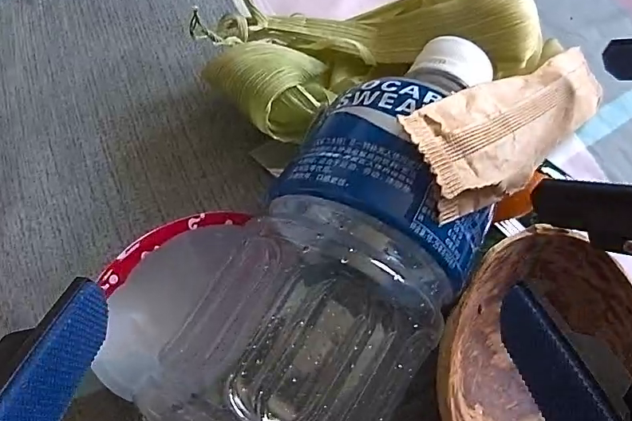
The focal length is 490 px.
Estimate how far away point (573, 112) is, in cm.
17.5
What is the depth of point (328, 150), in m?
0.130
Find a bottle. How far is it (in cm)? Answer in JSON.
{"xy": [285, 375], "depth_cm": 10.6}
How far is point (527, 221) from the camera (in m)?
0.192
